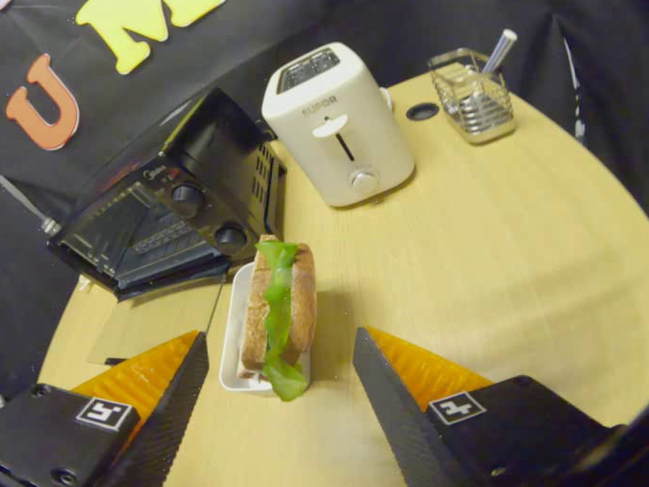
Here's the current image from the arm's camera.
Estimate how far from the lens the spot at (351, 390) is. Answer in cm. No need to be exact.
Approximately 21 centimeters

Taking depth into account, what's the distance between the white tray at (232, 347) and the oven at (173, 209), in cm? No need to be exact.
Approximately 16 centimeters

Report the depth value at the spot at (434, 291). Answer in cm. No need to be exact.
Approximately 23 centimeters

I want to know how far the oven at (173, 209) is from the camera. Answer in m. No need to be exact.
Approximately 0.27 meters

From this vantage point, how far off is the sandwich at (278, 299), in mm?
Approximately 155 millimeters

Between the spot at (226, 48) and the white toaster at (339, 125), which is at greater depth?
The spot at (226, 48)

